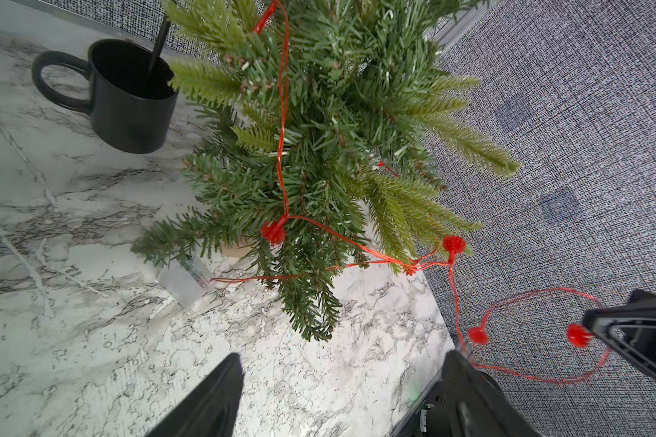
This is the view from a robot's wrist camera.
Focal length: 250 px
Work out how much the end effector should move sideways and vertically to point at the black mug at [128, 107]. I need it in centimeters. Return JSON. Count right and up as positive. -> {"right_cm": -23.2, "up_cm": 7.0}
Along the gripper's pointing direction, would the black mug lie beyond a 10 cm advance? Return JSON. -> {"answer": true}
